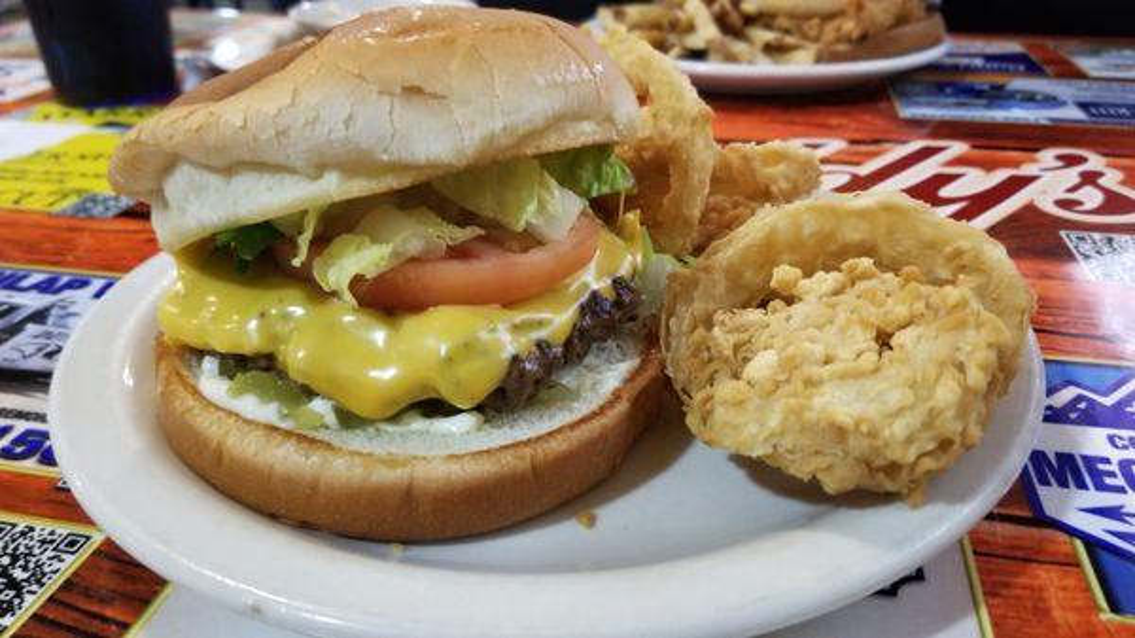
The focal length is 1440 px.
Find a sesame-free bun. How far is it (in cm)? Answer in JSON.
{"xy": [390, 476], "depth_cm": 32.9}
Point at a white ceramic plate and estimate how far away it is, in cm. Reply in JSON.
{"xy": [799, 70], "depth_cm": 68.0}
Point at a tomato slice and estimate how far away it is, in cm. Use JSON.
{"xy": [466, 273], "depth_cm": 34.7}
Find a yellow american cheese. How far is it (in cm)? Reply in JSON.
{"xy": [369, 337], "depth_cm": 34.0}
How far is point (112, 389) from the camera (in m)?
0.370
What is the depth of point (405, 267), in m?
0.345
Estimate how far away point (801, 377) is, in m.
0.321
